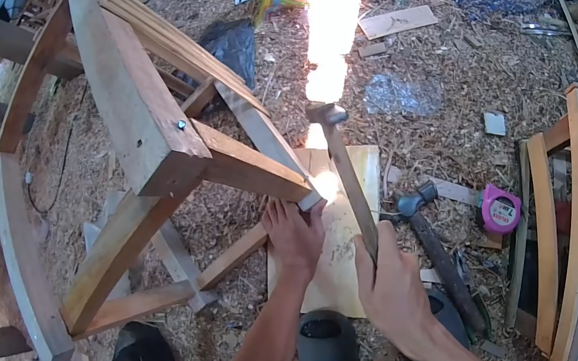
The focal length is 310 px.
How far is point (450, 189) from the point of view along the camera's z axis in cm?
49.5

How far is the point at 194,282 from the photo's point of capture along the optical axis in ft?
1.814

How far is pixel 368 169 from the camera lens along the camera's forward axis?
0.495 m

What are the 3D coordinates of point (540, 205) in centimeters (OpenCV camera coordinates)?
(39.2, 2.6, 37.1)

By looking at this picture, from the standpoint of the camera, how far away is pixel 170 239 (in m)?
0.591

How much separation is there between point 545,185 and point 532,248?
5.52 inches

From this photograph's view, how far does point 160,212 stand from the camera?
23.2 centimetres

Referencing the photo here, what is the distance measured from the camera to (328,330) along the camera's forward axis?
0.467 meters

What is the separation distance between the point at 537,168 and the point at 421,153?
0.698 feet

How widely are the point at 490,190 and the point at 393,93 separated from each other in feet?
0.844

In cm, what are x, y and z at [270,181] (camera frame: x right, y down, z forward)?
(-2.0, 0.1, 33.9)

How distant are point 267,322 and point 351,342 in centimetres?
19.6

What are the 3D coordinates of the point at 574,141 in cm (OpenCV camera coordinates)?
(35.0, -6.9, 26.6)

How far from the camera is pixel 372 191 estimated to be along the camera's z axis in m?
0.485

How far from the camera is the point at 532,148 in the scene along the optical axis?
0.410 m

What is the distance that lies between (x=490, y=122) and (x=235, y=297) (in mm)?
597

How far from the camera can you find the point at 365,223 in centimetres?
27.6
